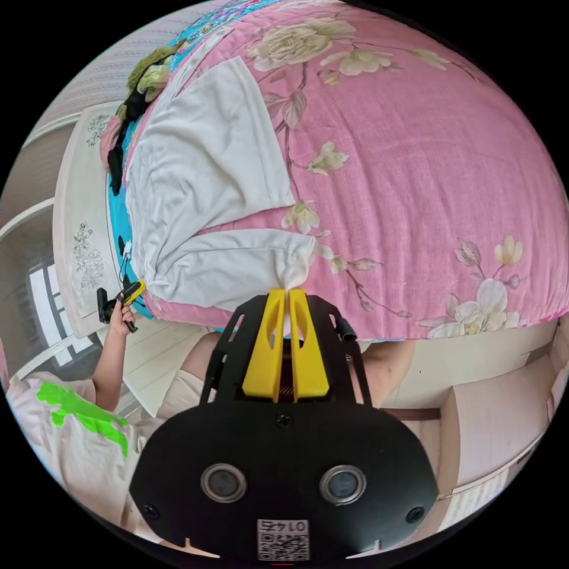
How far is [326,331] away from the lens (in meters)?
0.08

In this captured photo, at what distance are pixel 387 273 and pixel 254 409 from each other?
0.15 meters

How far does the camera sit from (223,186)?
18.1cm

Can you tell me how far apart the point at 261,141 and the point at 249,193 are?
0.07 meters

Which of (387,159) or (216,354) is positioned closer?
(216,354)

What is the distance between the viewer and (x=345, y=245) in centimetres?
14.5

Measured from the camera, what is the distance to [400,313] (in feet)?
0.47

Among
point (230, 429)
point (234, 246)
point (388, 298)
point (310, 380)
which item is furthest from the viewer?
point (234, 246)

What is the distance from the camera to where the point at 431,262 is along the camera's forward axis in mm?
109

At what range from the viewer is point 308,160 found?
5.16 inches

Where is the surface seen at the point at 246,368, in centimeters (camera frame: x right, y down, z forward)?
(-1.6, 3.4, 6.7)

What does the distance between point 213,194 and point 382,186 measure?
198mm

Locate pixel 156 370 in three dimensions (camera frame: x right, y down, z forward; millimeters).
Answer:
(-963, 609, 970)

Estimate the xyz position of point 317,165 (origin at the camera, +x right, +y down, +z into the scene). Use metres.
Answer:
(0.032, -0.118, 0.129)

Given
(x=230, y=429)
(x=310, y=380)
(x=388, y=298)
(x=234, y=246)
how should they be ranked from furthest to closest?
(x=234, y=246), (x=388, y=298), (x=310, y=380), (x=230, y=429)

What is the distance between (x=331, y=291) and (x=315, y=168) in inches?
4.90

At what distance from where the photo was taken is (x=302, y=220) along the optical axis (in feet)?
0.51

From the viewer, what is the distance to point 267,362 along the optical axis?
69mm

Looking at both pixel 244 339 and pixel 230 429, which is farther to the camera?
pixel 244 339

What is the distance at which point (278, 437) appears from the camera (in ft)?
0.13

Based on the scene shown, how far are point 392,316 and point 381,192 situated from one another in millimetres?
118

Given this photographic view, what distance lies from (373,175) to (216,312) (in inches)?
12.21

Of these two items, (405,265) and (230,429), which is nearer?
(230,429)
